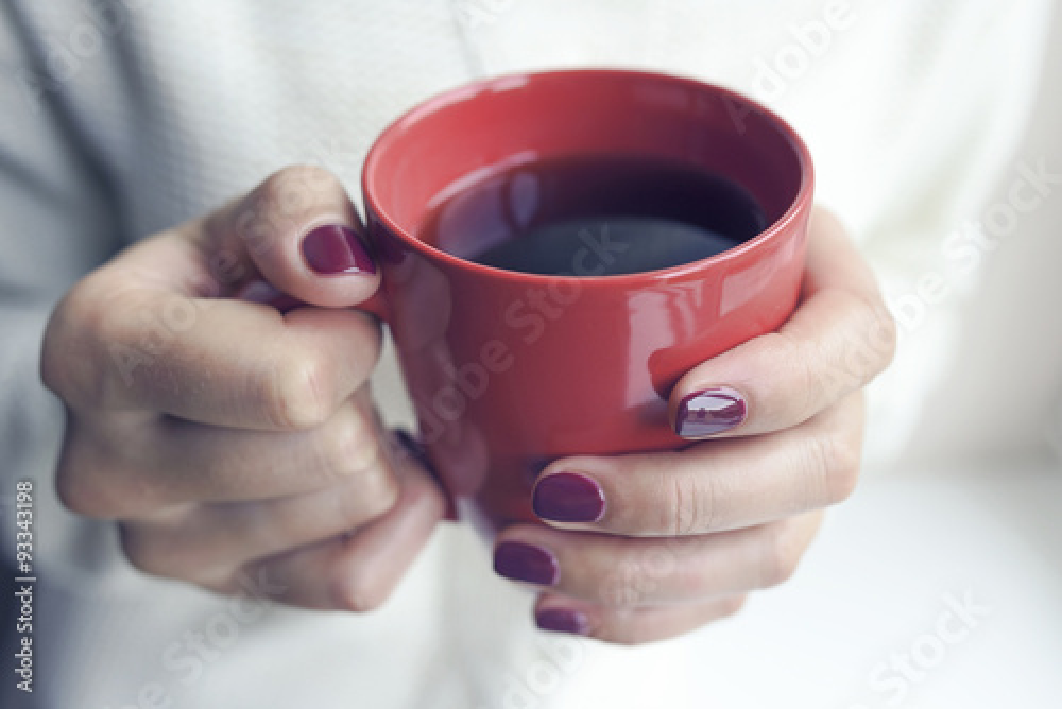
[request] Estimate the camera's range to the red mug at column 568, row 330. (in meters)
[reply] 0.225
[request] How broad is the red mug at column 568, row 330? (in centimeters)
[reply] 8.7
